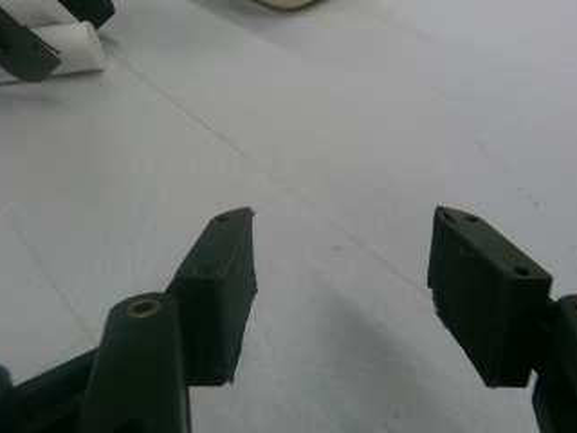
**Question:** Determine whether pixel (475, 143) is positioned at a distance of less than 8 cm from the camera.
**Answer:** No

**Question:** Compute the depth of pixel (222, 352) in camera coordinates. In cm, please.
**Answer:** 7.4 cm

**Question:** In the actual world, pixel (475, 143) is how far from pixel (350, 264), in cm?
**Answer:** 9.5 cm

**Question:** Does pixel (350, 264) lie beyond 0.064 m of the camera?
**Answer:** Yes

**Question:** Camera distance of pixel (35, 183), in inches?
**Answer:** 6.9 in

